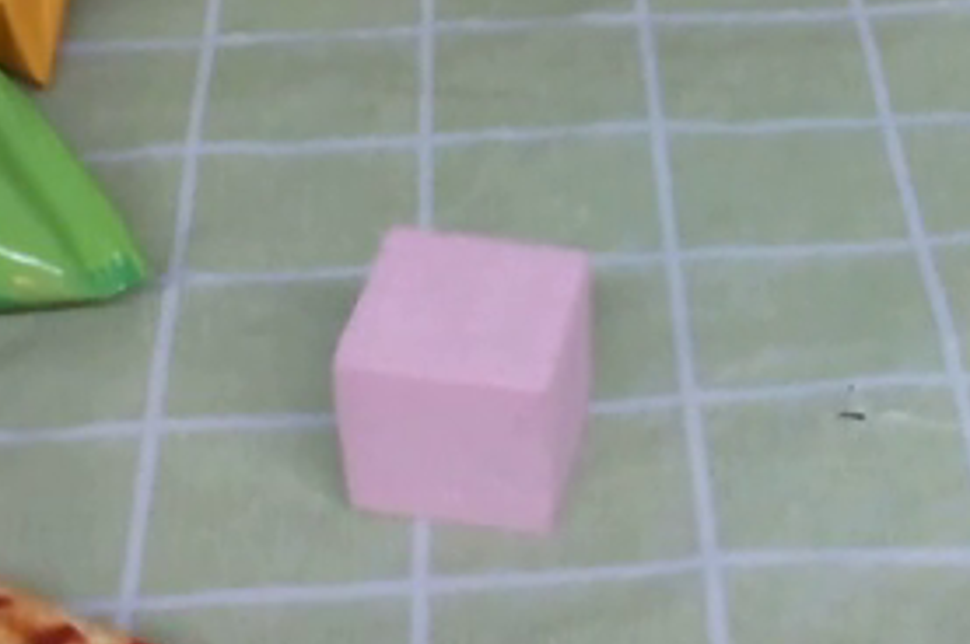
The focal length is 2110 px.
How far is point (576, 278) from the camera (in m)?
0.367
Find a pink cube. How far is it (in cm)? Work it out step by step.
Pixel: (460, 372)
Edge pixels: (445, 518), (479, 240)
Span in pixels = sqrt((479 - 445)^2 + (518 - 240)^2) = 280 px
Actual span: about 4.9 cm
Distance = focal length * actual span / span in pixels = 2110 * 4.9 / 280 = 36.9 cm
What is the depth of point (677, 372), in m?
0.400
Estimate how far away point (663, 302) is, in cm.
41.4
